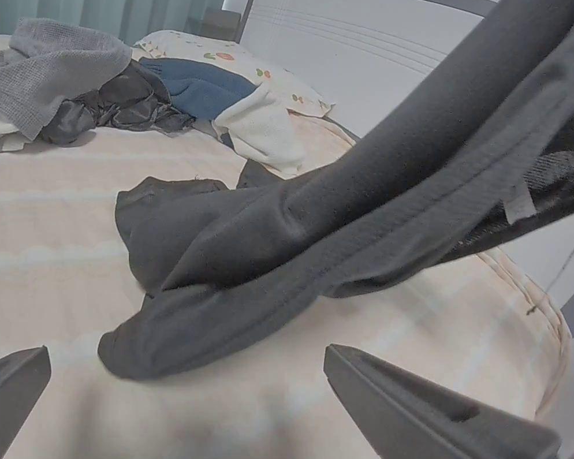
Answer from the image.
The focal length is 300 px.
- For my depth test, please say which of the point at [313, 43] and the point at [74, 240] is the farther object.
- the point at [313, 43]
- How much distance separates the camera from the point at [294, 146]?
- roughly 46.5 centimetres
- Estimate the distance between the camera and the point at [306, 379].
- roughly 20.1 centimetres
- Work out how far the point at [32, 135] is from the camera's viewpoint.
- roughly 22.1 centimetres
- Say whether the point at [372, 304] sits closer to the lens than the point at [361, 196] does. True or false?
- false
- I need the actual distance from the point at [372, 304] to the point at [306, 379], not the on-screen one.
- roughly 12.3 centimetres
